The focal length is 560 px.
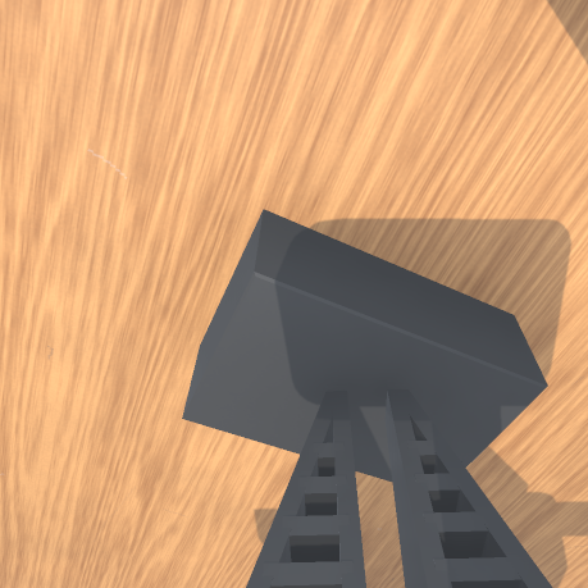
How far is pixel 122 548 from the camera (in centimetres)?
21.1

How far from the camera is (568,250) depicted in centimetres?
13.2

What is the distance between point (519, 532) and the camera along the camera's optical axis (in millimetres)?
201

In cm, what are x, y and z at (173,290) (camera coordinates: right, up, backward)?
(-3.0, 0.1, -14.2)

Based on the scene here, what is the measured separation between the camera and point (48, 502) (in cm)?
19.5

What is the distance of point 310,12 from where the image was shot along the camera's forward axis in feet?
0.35

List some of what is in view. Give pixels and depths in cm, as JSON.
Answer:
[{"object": "block", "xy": [358, 343], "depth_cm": 11.5}]

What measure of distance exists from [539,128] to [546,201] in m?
0.02

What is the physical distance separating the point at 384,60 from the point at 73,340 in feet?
0.34

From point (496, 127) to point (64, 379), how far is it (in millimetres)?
130

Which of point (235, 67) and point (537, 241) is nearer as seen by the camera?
point (235, 67)

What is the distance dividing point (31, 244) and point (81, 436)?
0.07 meters

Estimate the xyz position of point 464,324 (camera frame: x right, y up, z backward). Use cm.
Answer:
(3.9, -0.7, -12.7)

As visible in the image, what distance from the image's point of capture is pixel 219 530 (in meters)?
0.20

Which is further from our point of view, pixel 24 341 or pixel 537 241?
pixel 24 341

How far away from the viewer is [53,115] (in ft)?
0.39

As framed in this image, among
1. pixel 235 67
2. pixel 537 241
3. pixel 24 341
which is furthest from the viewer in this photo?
pixel 24 341

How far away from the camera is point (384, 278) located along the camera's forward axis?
0.13 m
